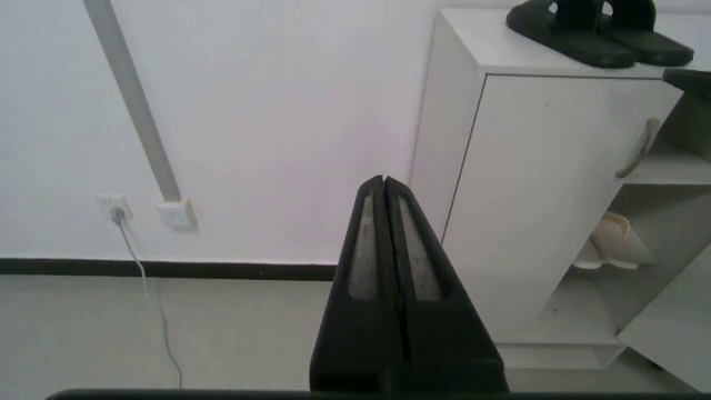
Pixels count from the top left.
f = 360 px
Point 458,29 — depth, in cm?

45.5cm

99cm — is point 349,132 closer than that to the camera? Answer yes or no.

Yes

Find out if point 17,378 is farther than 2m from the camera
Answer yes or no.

No

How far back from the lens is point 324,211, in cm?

82.8cm

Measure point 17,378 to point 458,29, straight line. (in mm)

1108mm

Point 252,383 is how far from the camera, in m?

0.776m

